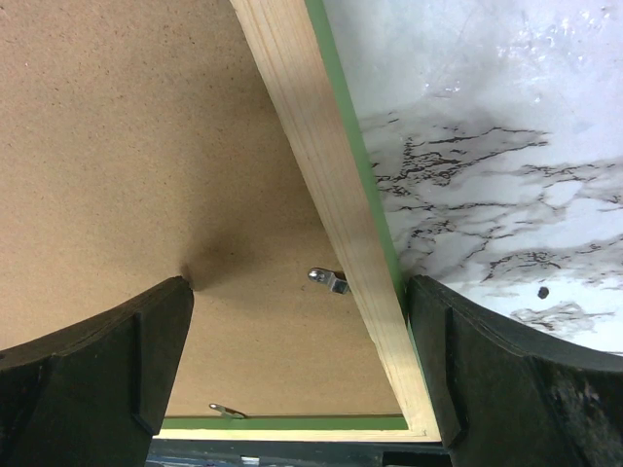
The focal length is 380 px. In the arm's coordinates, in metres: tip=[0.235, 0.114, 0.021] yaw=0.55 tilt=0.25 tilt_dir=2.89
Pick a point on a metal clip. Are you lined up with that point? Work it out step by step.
Metal clip: pixel (334, 279)
Spot straight below the gripper: (300, 278)
Error right in the picture ≈ 0.013 m
Error up in the picture ≈ 0.002 m
Picture right, in the arm's axes = (cos(yaw), sin(yaw)) = (cos(0.55), sin(0.55)) = (0.853, 0.523)
Picture up, in the arm's axes = (-sin(yaw), cos(yaw)) = (-0.523, 0.853)
Move = error right × picture right + error up × picture up = 0.013 × (0.853, 0.523) + 0.002 × (-0.523, 0.853) = (0.010, 0.009) m
Goal = tip + move = (0.235, 0.114) + (0.010, 0.009) = (0.245, 0.123) m
Length of the move = √(0.010² + 0.009²) = 0.013 m
Lined up (within 0.02 m)? 0.013 < 0.02, so yes
